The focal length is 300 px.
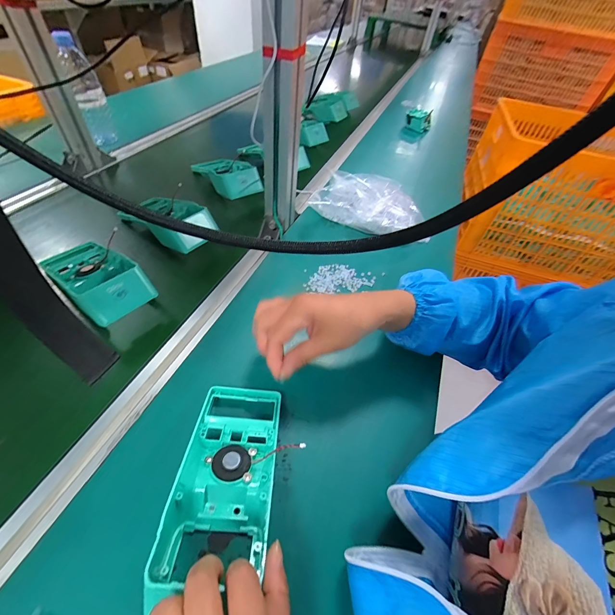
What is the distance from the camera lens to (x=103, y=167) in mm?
660

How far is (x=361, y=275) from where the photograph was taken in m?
0.50

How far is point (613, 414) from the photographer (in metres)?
0.18

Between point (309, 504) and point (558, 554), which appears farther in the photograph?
point (309, 504)

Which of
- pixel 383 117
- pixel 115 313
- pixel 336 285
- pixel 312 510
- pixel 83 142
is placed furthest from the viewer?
pixel 383 117

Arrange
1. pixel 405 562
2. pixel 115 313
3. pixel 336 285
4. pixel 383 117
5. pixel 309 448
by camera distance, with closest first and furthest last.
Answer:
pixel 405 562 → pixel 309 448 → pixel 115 313 → pixel 336 285 → pixel 383 117

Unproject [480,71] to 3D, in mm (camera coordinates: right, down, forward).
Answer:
(1011, -1381, 1777)

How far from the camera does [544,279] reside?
1108 millimetres

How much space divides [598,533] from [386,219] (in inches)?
18.77

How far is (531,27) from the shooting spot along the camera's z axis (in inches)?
60.25

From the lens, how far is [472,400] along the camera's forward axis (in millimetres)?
1007

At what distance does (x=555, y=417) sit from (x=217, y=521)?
0.901 ft

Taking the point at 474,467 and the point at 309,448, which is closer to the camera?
the point at 474,467

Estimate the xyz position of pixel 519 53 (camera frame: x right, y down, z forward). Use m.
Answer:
(1.134, -1.355, 1.618)

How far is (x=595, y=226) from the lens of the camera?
945 millimetres

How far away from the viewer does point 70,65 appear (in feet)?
2.06

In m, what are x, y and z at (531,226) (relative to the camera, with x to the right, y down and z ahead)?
(0.745, -0.268, 1.007)

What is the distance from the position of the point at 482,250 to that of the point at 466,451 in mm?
1092

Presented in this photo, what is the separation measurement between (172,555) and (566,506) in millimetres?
289

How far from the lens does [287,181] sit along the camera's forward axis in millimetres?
487

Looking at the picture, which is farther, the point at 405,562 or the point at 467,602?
the point at 405,562

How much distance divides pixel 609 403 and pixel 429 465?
4.74 inches

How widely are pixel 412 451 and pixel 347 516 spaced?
0.10 metres
